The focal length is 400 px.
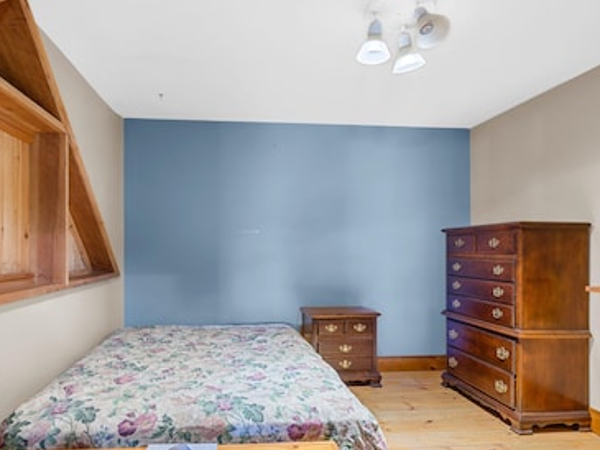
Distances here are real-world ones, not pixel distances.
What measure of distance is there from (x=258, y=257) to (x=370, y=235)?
3.45 feet

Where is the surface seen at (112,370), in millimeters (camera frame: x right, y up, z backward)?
(-981, -759, -1950)

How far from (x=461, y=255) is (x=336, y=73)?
5.69ft

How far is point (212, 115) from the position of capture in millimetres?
3382

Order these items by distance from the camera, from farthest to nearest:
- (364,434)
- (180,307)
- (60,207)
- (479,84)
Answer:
(180,307) > (479,84) > (60,207) > (364,434)

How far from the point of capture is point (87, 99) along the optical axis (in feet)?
8.41

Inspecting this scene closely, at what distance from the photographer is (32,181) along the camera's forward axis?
198cm

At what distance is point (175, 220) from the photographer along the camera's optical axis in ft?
11.2

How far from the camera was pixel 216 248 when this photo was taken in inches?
136

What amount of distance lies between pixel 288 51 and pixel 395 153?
1.81m

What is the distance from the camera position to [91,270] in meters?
2.89

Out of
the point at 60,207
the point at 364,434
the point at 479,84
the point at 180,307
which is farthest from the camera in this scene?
the point at 180,307

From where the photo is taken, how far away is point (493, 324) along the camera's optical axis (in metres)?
2.80

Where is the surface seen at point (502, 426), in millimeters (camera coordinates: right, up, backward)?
(1271, -1290, -2573)

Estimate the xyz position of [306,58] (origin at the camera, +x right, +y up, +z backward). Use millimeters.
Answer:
(23, 964, -2370)

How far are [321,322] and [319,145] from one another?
1.59 m

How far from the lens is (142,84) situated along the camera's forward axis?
8.74ft

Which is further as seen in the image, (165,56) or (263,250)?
(263,250)

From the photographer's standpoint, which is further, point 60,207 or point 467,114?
point 467,114

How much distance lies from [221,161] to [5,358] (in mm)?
2330

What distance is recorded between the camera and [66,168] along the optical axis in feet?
6.55

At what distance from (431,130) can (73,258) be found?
3.25 m

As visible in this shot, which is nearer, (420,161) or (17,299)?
(17,299)
